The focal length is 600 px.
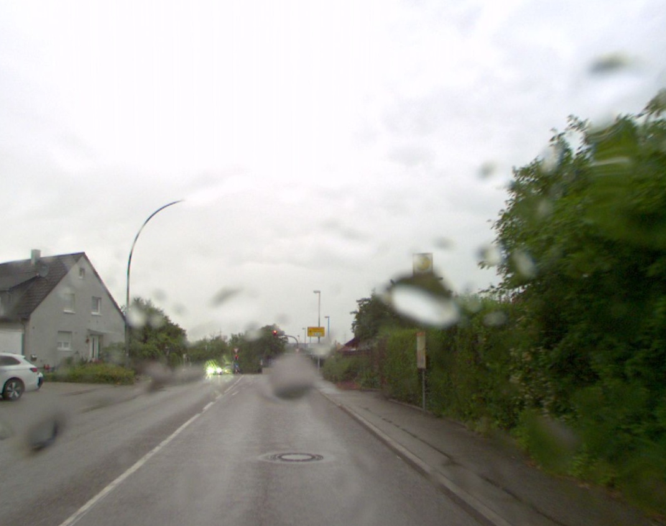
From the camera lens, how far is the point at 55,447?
949 centimetres

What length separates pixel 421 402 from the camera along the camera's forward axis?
1448 centimetres

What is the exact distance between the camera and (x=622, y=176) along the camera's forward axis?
228 inches

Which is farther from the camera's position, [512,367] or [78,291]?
[78,291]

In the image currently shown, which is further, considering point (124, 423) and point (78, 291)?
point (78, 291)

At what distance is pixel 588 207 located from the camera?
5.80m

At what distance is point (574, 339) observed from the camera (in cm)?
717

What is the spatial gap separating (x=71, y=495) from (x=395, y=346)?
12069 mm

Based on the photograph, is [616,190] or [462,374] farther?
[462,374]

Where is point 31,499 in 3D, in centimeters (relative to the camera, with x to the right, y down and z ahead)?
(-325, 250, 586)

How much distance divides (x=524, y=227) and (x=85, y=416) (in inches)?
511

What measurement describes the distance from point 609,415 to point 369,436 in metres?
5.33

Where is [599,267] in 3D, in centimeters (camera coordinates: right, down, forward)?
(224, 8, 554)

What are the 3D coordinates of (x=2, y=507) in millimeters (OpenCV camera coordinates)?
(-3379, 2443, 5505)

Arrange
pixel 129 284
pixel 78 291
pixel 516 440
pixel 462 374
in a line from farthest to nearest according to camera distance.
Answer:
pixel 78 291 → pixel 129 284 → pixel 462 374 → pixel 516 440

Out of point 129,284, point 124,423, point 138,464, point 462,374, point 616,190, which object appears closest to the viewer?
point 616,190

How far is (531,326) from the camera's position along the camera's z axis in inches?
332

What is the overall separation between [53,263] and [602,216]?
43.1 meters

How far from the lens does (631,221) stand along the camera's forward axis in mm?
5594

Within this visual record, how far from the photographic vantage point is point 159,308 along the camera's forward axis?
254 feet

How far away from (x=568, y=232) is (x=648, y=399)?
182 centimetres

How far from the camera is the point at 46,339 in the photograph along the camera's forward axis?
3801cm

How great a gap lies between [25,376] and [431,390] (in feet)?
40.3
